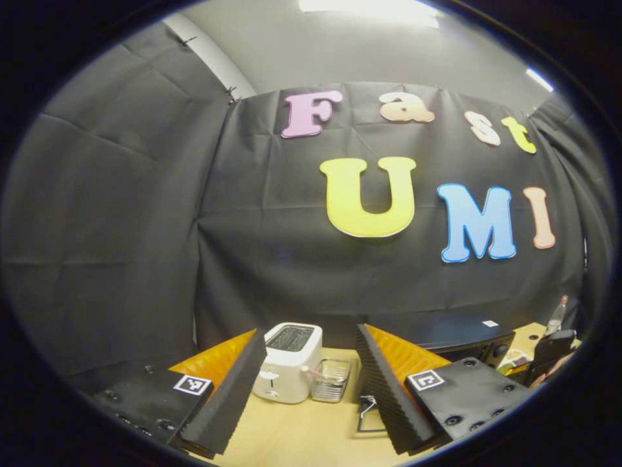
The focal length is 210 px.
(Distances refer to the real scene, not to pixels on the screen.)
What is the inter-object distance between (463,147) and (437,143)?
0.142m

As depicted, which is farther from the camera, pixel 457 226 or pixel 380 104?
pixel 380 104

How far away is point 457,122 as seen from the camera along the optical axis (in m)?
0.675

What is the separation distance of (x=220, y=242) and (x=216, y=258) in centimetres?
7.6

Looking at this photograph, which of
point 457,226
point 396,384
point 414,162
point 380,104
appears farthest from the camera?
point 380,104

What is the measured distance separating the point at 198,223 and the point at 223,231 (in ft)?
0.441

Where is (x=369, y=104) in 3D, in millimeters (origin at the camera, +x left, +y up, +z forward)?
(-297, 729, 812)

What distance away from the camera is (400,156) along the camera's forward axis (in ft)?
2.347

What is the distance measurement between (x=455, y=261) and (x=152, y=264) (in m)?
1.033

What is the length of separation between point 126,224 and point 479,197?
125.8cm

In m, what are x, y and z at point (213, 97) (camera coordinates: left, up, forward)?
(0.577, 0.939, 0.890)

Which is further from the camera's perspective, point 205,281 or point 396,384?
point 205,281

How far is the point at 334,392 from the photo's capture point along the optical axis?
337 mm

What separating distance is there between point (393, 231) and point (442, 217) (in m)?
0.206

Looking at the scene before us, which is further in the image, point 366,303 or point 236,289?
point 236,289

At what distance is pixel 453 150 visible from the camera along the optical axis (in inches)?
26.22

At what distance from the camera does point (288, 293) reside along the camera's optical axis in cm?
69.0

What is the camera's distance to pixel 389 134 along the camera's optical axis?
74.5 centimetres

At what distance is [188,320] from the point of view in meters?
0.622

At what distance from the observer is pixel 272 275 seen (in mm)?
716

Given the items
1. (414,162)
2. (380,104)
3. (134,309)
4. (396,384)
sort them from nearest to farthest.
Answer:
(396,384), (134,309), (414,162), (380,104)

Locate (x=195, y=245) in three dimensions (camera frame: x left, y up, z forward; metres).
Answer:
(0.467, -0.053, 0.745)

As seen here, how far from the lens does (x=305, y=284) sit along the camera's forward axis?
68.6cm
